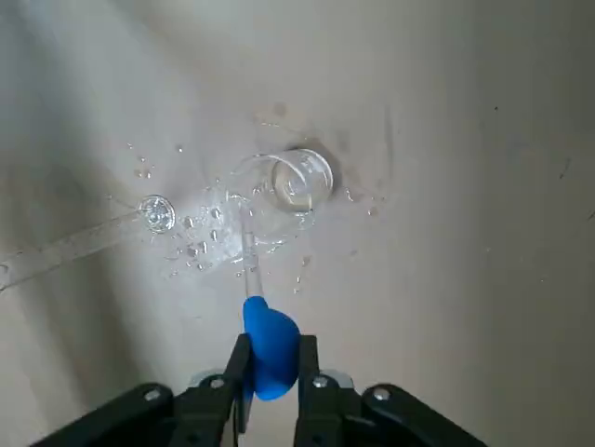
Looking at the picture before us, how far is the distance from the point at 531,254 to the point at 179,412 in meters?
0.443

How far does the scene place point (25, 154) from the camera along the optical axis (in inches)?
23.41

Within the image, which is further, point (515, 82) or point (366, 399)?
point (515, 82)

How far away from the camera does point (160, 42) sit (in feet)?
1.559

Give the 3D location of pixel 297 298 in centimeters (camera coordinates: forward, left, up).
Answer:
(52.2, 0.1, -10.6)

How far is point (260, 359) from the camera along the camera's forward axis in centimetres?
13.8

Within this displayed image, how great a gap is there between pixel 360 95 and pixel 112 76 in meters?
0.353

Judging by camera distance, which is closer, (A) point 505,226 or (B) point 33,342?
(A) point 505,226

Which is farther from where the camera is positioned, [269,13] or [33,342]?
[33,342]

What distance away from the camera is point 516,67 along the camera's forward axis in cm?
37.2

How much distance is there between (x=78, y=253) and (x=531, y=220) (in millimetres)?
525

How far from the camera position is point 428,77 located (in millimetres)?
398

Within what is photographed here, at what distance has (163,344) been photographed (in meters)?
0.623

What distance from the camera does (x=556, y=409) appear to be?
0.458m

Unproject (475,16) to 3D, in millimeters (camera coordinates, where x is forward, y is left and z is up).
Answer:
(370, -183, 216)

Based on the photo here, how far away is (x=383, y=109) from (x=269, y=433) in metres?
0.547

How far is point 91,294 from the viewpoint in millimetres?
641
